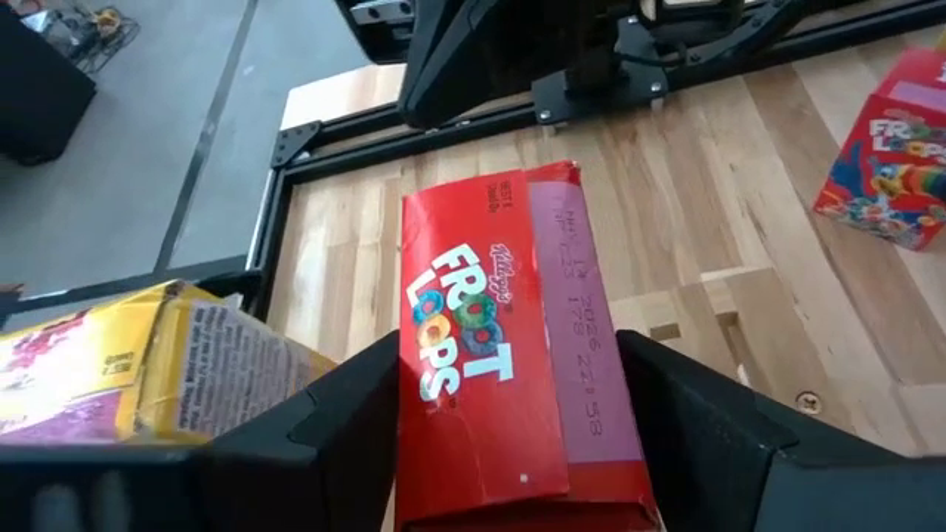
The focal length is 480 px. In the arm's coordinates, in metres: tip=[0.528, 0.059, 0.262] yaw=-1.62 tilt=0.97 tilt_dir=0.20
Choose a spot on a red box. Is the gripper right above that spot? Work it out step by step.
Red box: pixel (510, 355)
Where the gripper would land: (520, 353)
Error right in the image ≈ 0.005 m (as if seen from straight overhead; perspective puts the point's pixel left of the landing spot)
Error up in the image ≈ -0.011 m
Image right, in the arm's axes = (cos(yaw), sin(yaw)) = (cos(-1.62), sin(-1.62)) = (-0.049, -0.999)
Image up, in the arm's axes = (-sin(yaw), cos(yaw)) = (0.999, -0.049)
Move = error right · image right + error up · image up = 0.005 · (-0.049, -0.999) + (-0.011) · (0.999, -0.049) = (-0.011, -0.004) m
Target = tip + move = (0.528, 0.059) + (-0.011, -0.004) = (0.517, 0.055) m
Length of the move = √((-0.011)² + (-0.004)²) = 0.012 m
Lined up (within 0.02 m)? 0.012 < 0.02, so yes
